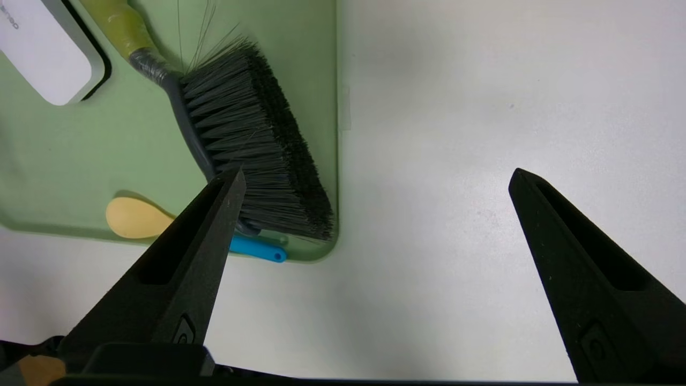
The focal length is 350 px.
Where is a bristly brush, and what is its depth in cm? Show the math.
Position in the image: (229, 103)
Opposite edges: (183, 135), (273, 73)
Size in pixels = sqrt((273 - 183)^2 + (135 - 73)^2) = 109 px
Physical size: about 7.9 cm
Depth = focal length * physical size / size in pixels = 350 * 7.9 / 109 = 25.4 cm
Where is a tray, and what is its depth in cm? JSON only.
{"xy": [94, 150], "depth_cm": 32.2}
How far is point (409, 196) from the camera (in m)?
0.276
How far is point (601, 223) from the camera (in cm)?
25.2
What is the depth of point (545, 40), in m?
0.233
